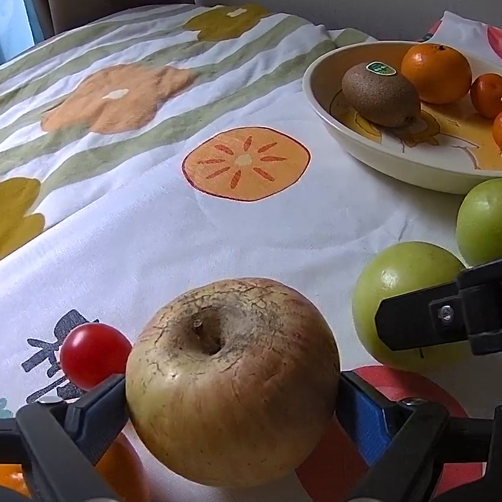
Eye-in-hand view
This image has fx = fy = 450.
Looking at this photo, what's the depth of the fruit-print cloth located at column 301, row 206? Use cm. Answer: 25.6 cm
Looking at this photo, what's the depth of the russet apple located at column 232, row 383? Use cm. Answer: 11.5 cm
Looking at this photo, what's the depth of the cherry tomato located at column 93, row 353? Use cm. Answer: 18.2 cm
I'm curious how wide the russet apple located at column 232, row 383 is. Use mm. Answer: 63 mm
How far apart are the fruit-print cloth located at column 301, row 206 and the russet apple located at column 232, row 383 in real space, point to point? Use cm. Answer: 16.2 cm
